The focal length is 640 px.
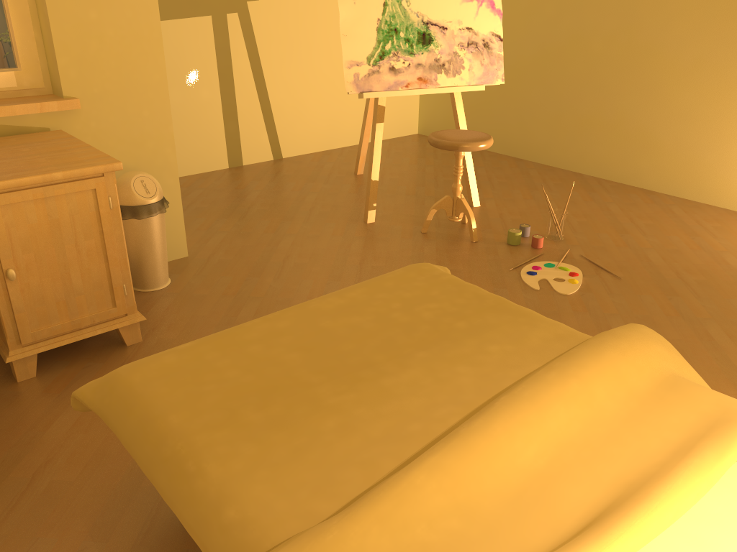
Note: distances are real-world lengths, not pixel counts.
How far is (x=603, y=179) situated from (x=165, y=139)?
3141mm

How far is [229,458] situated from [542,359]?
0.81 m

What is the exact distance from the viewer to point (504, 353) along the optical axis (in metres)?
1.64

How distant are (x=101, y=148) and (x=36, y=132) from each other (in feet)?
0.88

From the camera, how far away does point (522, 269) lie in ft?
10.4

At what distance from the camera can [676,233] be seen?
3.65 m

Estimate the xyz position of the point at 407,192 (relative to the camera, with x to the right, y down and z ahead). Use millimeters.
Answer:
(260, -561, 4311)

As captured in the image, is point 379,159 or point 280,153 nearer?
point 379,159

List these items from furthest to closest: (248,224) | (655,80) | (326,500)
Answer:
(655,80) > (248,224) > (326,500)

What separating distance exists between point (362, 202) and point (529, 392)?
9.42 ft

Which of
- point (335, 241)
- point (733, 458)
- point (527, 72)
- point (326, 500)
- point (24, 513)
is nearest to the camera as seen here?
point (326, 500)

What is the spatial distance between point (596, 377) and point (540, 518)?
43 centimetres

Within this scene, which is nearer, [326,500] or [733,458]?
[326,500]

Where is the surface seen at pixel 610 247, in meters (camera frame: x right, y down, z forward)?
(1.31, -0.15, 3.45)

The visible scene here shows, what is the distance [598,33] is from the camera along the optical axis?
4.41 meters

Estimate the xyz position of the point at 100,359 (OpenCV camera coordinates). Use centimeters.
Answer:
(-100, 31, 239)

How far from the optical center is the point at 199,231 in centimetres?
361

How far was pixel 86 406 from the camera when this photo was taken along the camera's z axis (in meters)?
1.63

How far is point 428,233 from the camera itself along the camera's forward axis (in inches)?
143

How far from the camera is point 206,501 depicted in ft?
3.92

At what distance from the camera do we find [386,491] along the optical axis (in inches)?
43.8

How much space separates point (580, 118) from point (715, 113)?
0.95 meters

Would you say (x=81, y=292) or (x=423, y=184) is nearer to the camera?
(x=81, y=292)
